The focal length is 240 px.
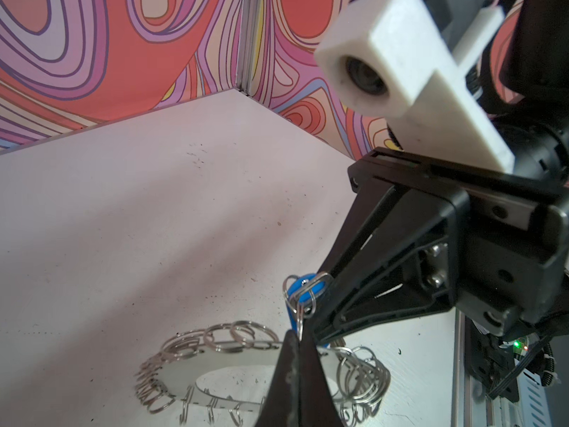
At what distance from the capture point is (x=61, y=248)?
0.314m

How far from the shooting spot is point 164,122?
1.748ft

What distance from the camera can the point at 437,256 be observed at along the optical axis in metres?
0.110

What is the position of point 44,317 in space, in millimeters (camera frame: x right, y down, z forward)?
(-248, 101, 265)

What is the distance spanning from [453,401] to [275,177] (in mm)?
429

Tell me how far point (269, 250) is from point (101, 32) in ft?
1.529

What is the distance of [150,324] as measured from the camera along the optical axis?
0.281 meters

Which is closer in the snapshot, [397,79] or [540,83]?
[397,79]

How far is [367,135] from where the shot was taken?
2.118ft

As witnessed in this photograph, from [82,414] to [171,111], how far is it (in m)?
0.525

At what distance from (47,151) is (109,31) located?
0.227m

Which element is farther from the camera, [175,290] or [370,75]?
[175,290]

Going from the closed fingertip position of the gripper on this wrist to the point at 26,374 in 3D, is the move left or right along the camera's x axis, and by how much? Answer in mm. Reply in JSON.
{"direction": "left", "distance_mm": 240}

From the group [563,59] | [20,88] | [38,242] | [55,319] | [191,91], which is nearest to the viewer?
[563,59]

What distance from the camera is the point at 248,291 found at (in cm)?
33.0

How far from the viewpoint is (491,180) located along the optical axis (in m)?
0.095

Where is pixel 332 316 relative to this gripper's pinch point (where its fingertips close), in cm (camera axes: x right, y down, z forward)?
(1.9, -0.3, 2.0)

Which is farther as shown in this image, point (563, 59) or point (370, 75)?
point (563, 59)

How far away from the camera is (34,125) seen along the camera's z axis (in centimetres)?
42.9

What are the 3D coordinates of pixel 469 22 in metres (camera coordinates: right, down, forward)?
(0.059, -0.057, 0.072)

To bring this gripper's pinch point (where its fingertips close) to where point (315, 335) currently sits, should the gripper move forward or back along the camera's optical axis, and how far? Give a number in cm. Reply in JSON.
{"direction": "forward", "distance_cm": 2.0}

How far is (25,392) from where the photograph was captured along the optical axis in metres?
0.227

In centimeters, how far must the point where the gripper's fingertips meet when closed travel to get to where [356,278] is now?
3.7

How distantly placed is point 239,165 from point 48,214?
0.291 m

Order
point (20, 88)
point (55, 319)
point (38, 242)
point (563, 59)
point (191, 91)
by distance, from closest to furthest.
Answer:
point (563, 59) → point (55, 319) → point (38, 242) → point (20, 88) → point (191, 91)

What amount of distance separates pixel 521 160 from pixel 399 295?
87mm

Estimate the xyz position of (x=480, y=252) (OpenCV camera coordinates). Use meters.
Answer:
(0.091, 0.017, 0.106)
